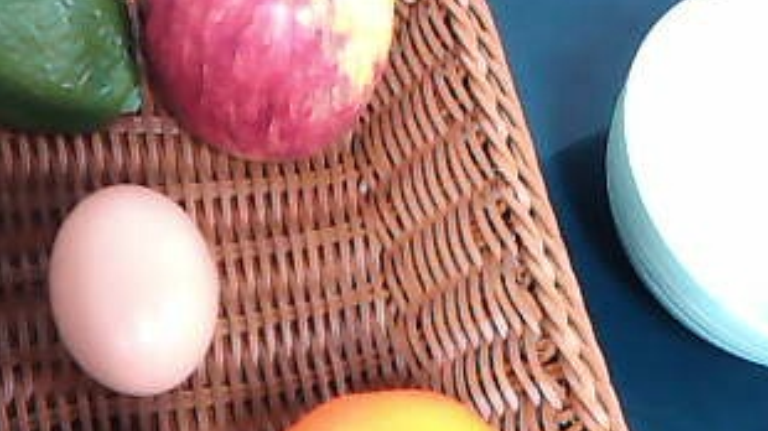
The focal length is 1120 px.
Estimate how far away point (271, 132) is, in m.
0.321
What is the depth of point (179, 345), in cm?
29.1
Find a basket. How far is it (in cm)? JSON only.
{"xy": [395, 258], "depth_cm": 35.3}
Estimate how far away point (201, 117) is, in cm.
32.2
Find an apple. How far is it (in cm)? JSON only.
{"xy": [273, 3], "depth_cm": 29.7}
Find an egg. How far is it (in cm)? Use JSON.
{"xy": [135, 288], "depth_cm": 28.9}
